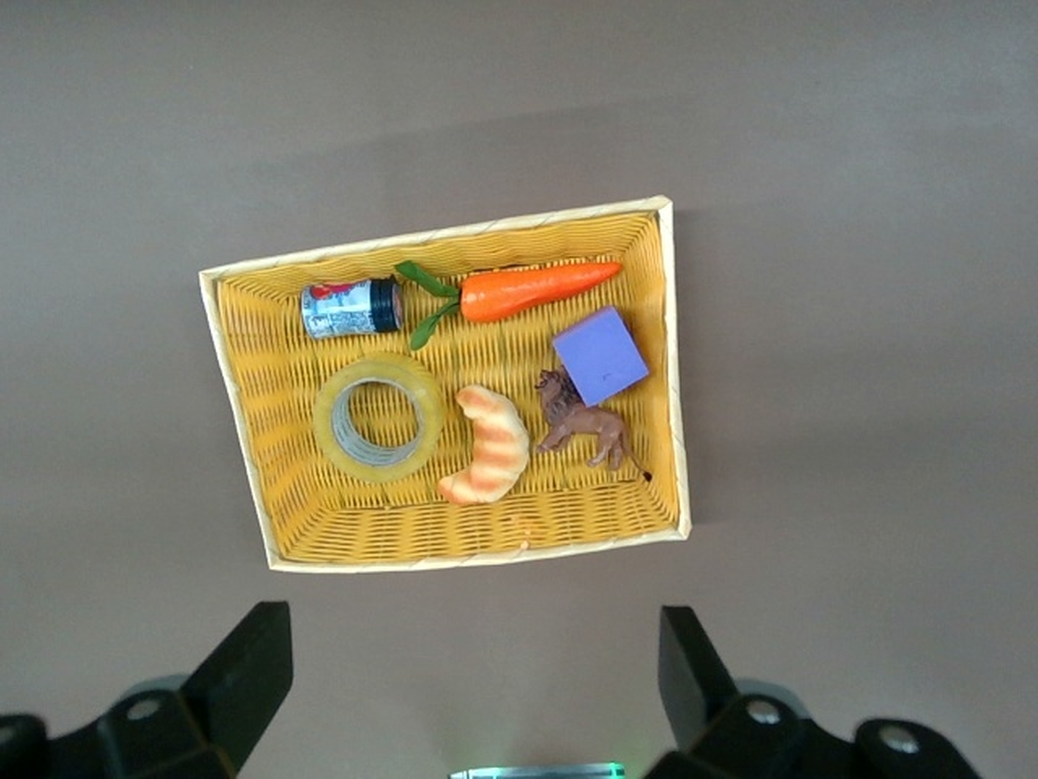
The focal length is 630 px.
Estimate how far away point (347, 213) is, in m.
0.568
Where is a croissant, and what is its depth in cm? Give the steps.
Position in the image: (503, 438)
Edges: (477, 502), (499, 394)
Size in pixels = √((499 - 477)² + (502 - 394)²) = 110 px
Actual size ≈ 10.5 cm
Depth = focal length · actual size / size in pixels = 630 · 10.5 / 110 = 60.1 cm
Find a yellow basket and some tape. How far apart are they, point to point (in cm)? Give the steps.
Yellow basket: pixel (326, 523), depth ≈ 62.1 cm
Tape: pixel (377, 463), depth ≈ 57.5 cm
Offset in the image plane ≈ 8.9 cm
Depth offset = 62.1 - 57.5 = 4.6 cm
Distance = √(offset in the image plane² + depth offset²) = √(8.9² + 4.6²) = 10.0 cm
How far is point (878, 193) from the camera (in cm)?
54.3
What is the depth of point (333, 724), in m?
0.686
